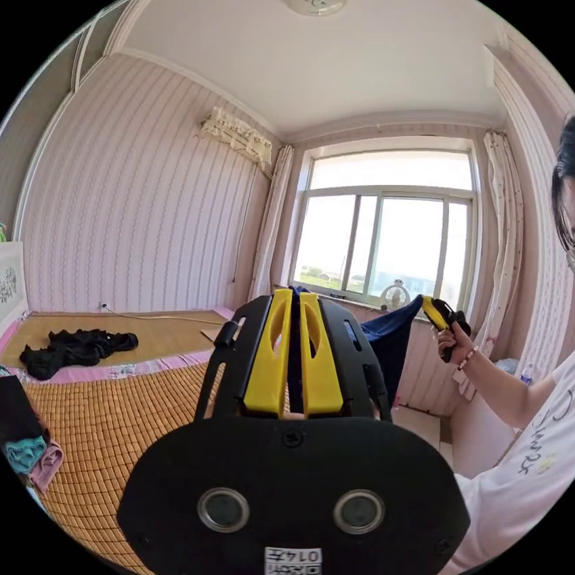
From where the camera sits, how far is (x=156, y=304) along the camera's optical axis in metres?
1.774

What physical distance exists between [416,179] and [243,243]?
2319mm

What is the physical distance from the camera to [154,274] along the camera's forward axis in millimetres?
1692

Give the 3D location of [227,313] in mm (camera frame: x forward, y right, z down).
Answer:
(2176, -703, 301)

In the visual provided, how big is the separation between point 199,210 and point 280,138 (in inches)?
67.18

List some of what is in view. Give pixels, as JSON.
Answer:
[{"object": "bamboo mat", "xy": [101, 431]}]

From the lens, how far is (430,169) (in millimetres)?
1535

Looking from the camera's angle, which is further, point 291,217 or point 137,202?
point 291,217

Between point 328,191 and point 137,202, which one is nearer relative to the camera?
point 137,202

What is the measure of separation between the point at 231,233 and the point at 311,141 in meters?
1.757

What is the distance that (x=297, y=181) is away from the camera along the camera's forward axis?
7.946 feet

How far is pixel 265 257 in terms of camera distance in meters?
2.516

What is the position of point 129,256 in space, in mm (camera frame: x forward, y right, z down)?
(1440, -1500, -293)

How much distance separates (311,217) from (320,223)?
196mm

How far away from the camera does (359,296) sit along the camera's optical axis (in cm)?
208.4

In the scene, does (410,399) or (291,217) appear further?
(291,217)

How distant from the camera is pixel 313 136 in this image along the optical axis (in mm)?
2218

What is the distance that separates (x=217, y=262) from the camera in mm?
2278
